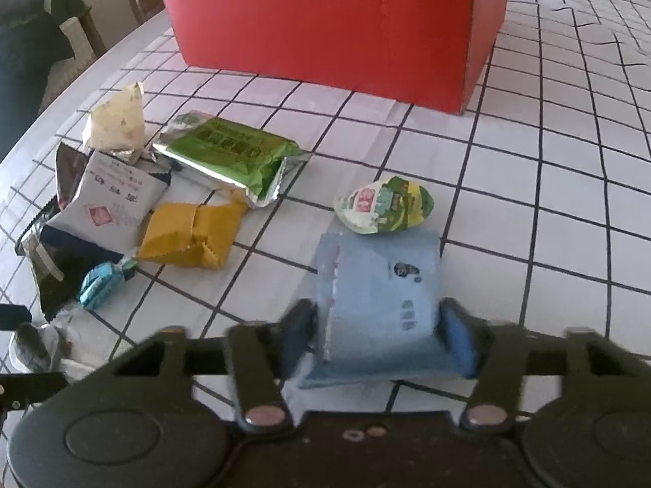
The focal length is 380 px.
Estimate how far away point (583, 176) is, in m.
0.215
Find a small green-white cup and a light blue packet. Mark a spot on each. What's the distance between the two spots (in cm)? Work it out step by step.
Small green-white cup: pixel (386, 205), depth ≈ 18.6 cm
Light blue packet: pixel (381, 310), depth ≈ 13.8 cm
Offset across the image ≈ 4.1 cm
Depth offset = 18.6 - 13.8 = 4.8 cm
Distance = √(offset across the image² + depth offset²) = √(4.1² + 4.8²) = 6.3 cm
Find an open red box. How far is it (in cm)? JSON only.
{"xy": [335, 22], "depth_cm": 22.3}
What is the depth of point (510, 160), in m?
0.225
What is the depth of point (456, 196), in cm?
20.9
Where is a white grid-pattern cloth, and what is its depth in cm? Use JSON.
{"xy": [587, 180], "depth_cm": 21.4}
